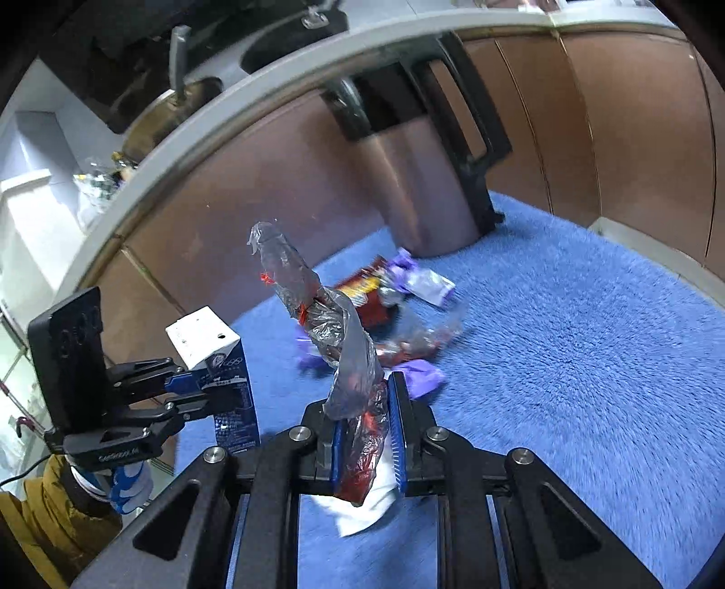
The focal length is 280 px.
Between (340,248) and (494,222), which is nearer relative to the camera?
(494,222)

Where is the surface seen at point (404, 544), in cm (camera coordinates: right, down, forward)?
(2.2, 14.3, 12.4)

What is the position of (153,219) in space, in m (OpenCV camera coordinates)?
(-0.357, -0.148, 0.347)

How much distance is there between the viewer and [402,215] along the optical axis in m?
0.31

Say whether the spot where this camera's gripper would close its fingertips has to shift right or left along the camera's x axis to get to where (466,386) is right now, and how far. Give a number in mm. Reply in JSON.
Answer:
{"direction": "right", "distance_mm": 70}

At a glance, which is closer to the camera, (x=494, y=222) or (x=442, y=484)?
(x=442, y=484)

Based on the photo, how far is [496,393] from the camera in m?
0.17

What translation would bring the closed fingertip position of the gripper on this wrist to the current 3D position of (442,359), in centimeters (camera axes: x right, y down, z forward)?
(5.9, 0.5, 8.8)

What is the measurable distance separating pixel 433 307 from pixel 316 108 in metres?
0.36

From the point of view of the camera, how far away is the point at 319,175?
1.344ft

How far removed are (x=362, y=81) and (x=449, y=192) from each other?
0.494ft

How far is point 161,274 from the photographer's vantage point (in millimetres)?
394

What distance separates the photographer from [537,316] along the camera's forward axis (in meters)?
0.20

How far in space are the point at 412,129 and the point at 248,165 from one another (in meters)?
0.27

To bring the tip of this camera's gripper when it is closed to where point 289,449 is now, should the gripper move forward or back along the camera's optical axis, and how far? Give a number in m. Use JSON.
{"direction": "back", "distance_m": 0.061}

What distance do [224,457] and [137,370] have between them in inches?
7.65

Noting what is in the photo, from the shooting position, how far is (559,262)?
0.22 m

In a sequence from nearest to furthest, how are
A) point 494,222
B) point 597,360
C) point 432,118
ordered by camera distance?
point 597,360 → point 432,118 → point 494,222

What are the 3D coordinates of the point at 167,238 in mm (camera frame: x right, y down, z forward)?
(-337, -118, 372)

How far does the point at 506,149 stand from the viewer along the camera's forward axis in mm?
211

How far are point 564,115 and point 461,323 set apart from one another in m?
0.73

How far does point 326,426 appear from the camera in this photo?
0.08 meters

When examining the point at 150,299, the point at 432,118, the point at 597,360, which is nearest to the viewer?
the point at 597,360

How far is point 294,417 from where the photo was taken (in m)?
0.25

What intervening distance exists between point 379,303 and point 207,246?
331mm

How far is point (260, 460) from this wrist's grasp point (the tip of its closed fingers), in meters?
0.07

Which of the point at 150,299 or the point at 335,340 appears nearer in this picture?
the point at 335,340
